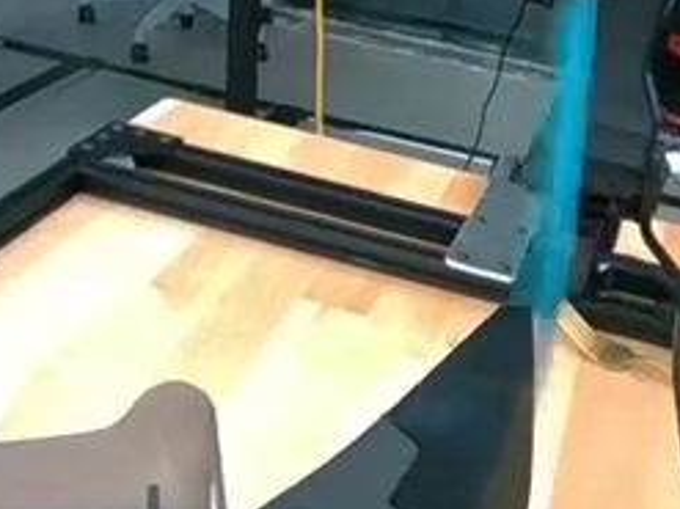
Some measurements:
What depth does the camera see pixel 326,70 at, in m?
approximately 3.114 metres
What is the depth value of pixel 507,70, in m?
approximately 3.260 metres
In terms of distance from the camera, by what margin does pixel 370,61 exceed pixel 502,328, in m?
approximately 3.129 metres
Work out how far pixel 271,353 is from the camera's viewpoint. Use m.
approximately 0.569 metres
